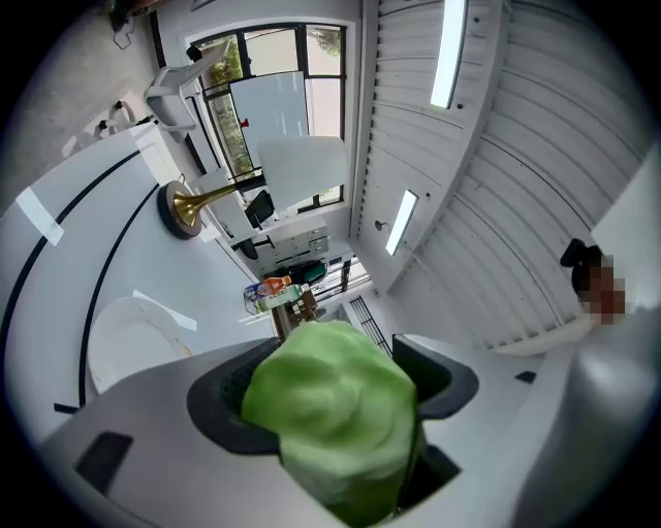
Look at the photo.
Quick one: how much further out is point x=463, y=274 than point x=206, y=190?

1.26 meters

Point x=376, y=130 — depth?

2.26 meters

does point x=441, y=327 sit closer to the lens than point x=199, y=162 does

no

